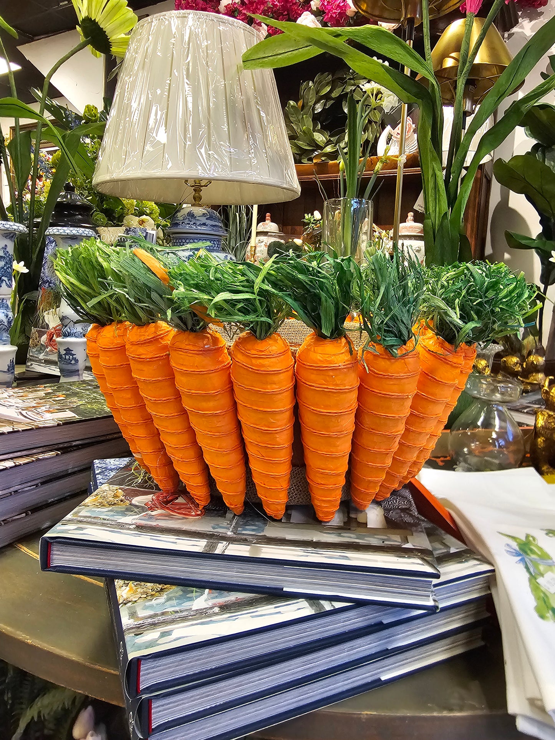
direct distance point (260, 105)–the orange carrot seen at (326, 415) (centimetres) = 56.0
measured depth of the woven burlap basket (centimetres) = 57.4
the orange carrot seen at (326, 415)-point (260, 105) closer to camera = orange carrot seen at (326, 415)
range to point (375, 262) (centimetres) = 44.6
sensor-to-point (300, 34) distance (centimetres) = 69.5
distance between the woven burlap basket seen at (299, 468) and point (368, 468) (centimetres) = 7.4
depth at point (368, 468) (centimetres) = 54.4
